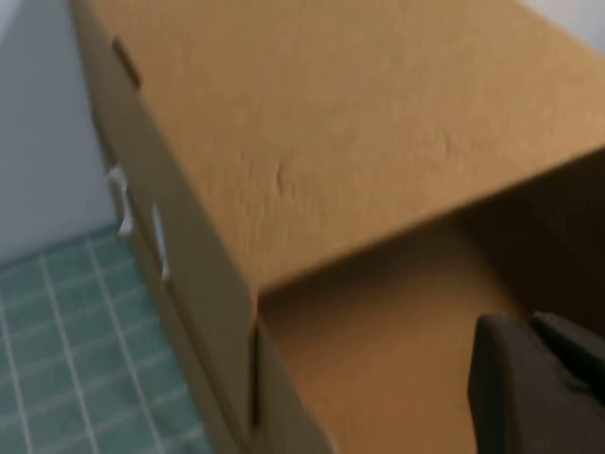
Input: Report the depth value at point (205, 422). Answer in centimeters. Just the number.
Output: 47.2
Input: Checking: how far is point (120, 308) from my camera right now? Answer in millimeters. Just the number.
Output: 562
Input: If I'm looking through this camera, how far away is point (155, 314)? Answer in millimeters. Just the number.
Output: 559
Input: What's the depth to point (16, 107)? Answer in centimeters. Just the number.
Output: 46.6
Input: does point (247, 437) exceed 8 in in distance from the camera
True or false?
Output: true
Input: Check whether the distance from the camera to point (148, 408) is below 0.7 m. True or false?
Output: true
